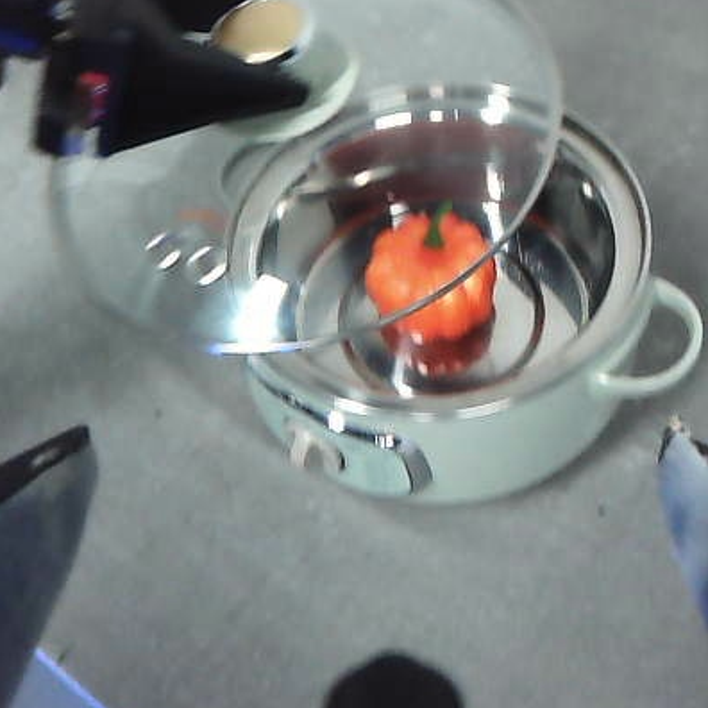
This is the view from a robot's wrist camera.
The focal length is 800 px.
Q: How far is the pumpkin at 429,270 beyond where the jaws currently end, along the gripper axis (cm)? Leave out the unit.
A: 33.4
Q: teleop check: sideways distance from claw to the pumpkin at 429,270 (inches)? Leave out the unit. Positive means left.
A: -1.2
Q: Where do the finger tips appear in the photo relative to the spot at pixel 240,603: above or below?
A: above
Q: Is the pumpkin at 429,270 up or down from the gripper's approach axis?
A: down
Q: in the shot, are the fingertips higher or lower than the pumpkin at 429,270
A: lower
